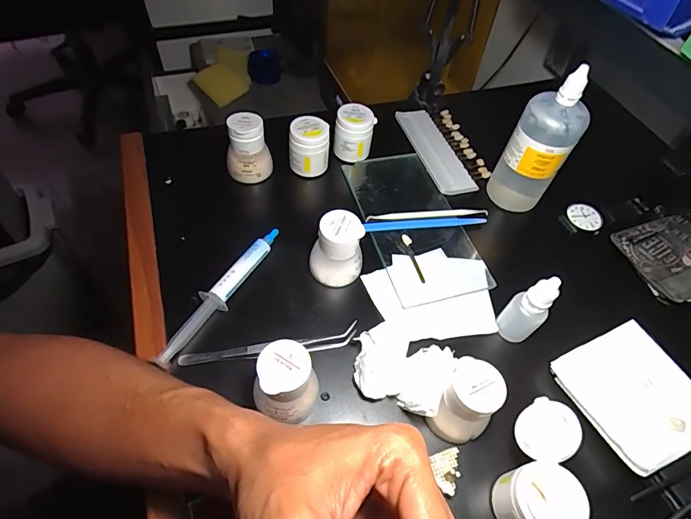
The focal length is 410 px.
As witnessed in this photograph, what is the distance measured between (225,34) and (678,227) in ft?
3.175

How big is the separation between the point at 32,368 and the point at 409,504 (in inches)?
10.08

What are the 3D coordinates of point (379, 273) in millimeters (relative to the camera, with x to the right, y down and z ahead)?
(33, 13, 402)

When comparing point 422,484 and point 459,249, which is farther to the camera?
point 459,249

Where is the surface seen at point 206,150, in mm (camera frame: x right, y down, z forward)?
(-160, -125, 469)

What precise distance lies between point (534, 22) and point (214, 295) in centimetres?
64.9

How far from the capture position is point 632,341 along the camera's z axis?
1.169ft

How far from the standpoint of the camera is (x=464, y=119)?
0.538 m

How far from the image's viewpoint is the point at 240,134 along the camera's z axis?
1.337 ft

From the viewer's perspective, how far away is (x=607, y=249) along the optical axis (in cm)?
42.5

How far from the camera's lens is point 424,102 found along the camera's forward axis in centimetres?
56.5

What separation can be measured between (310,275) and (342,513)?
24.2cm

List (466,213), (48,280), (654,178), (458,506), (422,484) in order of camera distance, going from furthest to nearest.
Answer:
(48,280), (654,178), (466,213), (458,506), (422,484)

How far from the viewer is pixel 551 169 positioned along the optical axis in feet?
1.350

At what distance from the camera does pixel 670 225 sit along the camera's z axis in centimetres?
42.3

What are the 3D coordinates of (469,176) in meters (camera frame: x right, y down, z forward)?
(0.147, -0.098, 0.486)

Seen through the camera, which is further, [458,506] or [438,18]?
[438,18]

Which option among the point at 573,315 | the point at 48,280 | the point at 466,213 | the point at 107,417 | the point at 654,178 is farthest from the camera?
the point at 48,280

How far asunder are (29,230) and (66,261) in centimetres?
18.3

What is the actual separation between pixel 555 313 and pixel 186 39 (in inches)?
39.38

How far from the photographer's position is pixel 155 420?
0.769 ft

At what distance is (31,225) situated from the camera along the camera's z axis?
86.8cm

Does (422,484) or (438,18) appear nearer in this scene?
(422,484)
